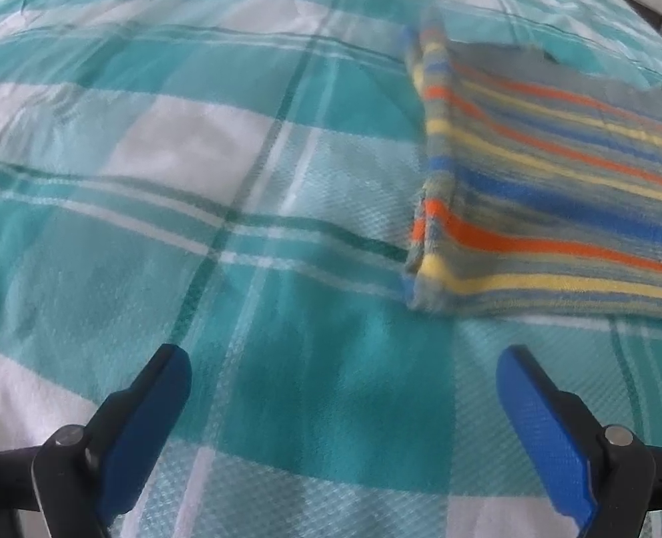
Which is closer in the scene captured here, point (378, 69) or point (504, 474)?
point (504, 474)

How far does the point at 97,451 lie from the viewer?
0.213 ft

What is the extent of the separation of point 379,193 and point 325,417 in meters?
0.104

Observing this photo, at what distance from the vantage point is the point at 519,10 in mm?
374

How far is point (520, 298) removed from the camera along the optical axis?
150 mm

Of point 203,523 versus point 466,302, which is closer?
point 203,523

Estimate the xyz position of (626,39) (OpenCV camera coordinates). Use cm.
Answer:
(44.2, -33.2, 42.2)

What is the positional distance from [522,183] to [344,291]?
110 mm

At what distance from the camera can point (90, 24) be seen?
282 millimetres

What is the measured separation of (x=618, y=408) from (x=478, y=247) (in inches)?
3.57

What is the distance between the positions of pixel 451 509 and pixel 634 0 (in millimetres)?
1800

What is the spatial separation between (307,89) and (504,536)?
0.242 m

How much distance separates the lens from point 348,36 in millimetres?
277

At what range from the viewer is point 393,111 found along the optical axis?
0.740 ft

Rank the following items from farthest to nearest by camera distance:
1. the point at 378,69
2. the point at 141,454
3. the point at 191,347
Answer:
the point at 378,69
the point at 191,347
the point at 141,454

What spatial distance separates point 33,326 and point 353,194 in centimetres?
14.8

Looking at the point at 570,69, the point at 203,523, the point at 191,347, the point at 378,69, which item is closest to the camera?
the point at 203,523

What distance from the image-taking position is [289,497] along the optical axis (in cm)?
10.8

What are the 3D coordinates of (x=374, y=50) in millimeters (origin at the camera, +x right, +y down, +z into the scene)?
(31, -158, 267)

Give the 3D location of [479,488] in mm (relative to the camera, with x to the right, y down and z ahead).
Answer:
(46, 71, 111)

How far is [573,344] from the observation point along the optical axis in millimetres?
143

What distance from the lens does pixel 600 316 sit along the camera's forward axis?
151 mm
